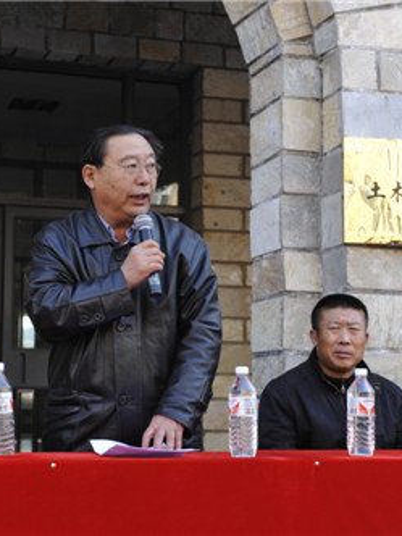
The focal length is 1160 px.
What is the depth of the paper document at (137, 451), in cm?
298.7
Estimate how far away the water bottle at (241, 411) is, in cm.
290.8
